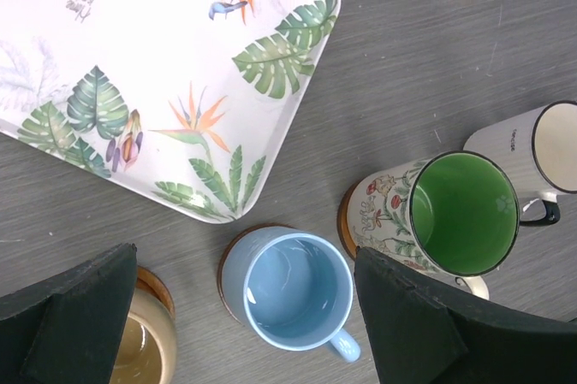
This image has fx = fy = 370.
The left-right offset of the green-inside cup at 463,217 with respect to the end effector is 204 mm right.
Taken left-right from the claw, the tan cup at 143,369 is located 84 mm left.
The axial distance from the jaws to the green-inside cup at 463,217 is 133 mm.
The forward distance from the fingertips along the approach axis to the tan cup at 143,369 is 8 mm.
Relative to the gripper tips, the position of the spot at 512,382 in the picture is lower.
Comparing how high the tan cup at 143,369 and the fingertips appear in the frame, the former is lower.
